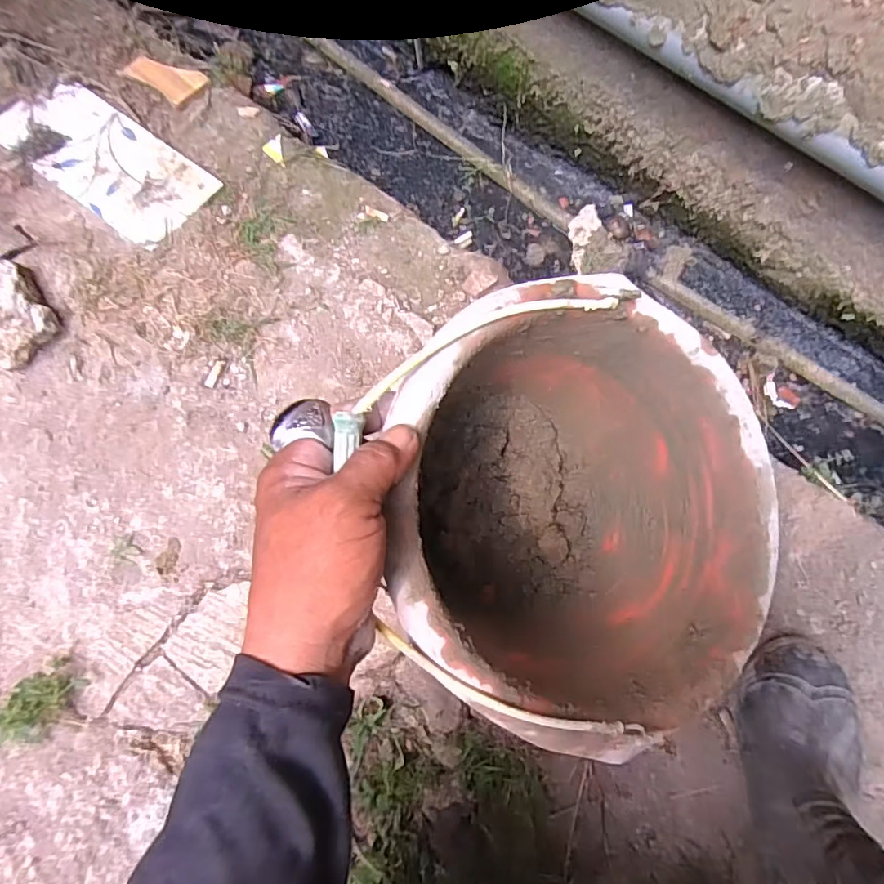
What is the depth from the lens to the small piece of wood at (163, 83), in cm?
63.5
